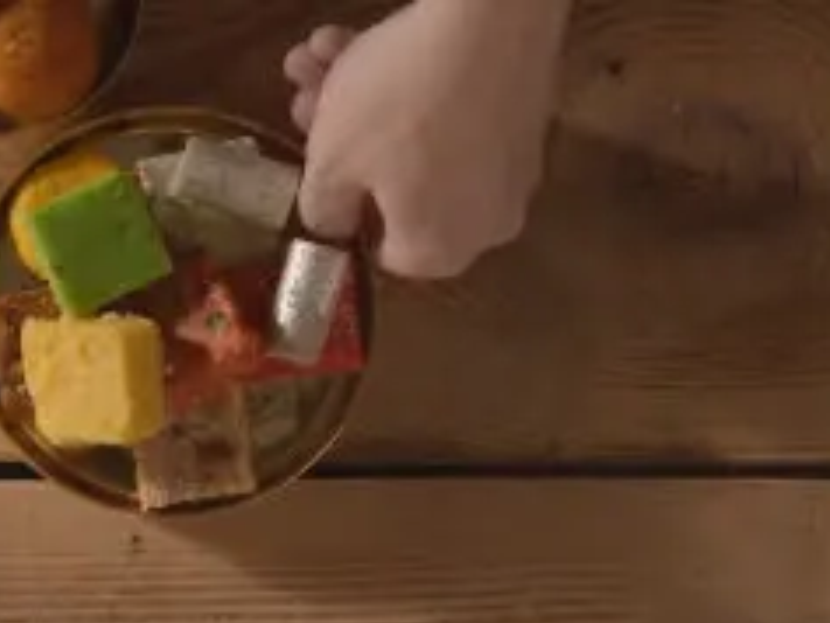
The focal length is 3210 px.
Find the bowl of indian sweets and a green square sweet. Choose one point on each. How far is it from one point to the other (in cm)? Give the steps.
Bowl of indian sweets: at (166, 313), depth ≈ 97.5 cm
Green square sweet: at (99, 243), depth ≈ 95.6 cm
Gap across the image ≈ 2.8 cm
Depth gap = 97.5 − 95.6 = 1.9 cm
Total distance = √(gap across the image² + depth gap²) = √(2.8² + 1.9²) = 3.4 cm
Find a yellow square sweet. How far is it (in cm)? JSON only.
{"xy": [96, 379], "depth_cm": 95.1}
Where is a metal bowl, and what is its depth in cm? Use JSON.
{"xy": [12, 274], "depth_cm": 99.2}
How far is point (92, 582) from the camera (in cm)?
101.3
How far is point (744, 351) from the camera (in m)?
1.02
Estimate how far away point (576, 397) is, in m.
1.02
